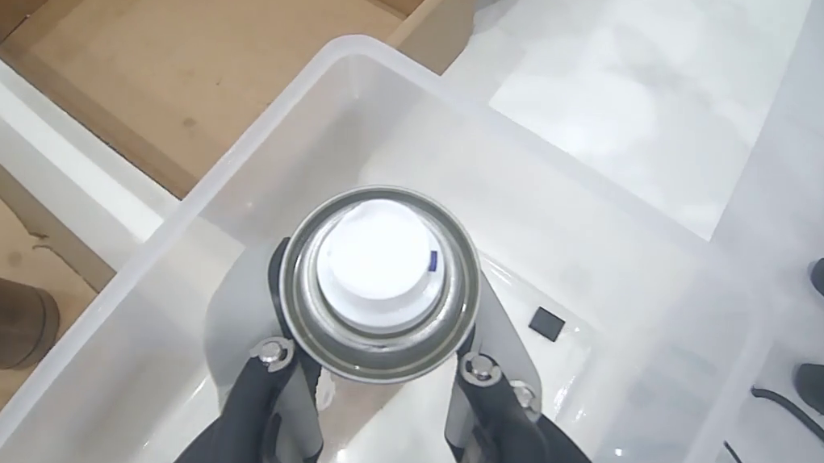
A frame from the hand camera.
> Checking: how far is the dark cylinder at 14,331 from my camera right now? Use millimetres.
approximately 199 millimetres
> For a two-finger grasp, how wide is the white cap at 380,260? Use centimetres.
approximately 2.9 centimetres
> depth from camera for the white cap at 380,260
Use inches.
approximately 3.4 inches
